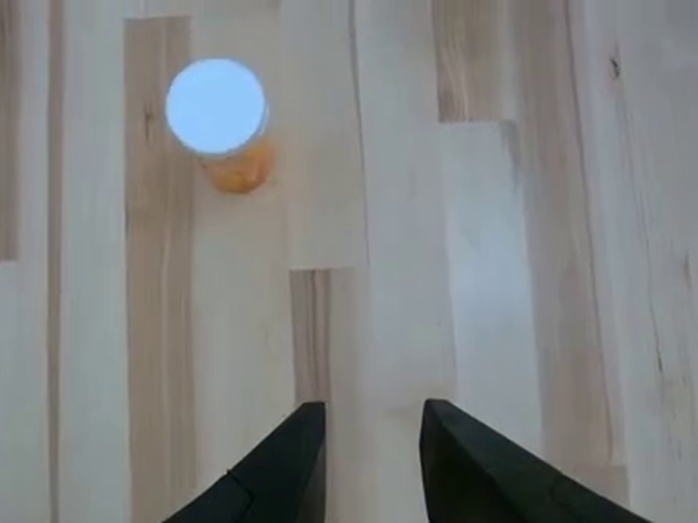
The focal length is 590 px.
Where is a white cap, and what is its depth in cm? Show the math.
Position in the image: (214, 101)
Edge pixels: (166, 107), (267, 107)
Apparent size = 267 - 166 = 101 px
Real size ≈ 4.5 cm
Depth = focal length * real size / apparent size = 590 * 4.5 / 101 = 26.3 cm
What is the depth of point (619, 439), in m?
0.310
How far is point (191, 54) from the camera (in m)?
0.335
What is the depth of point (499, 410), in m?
0.313
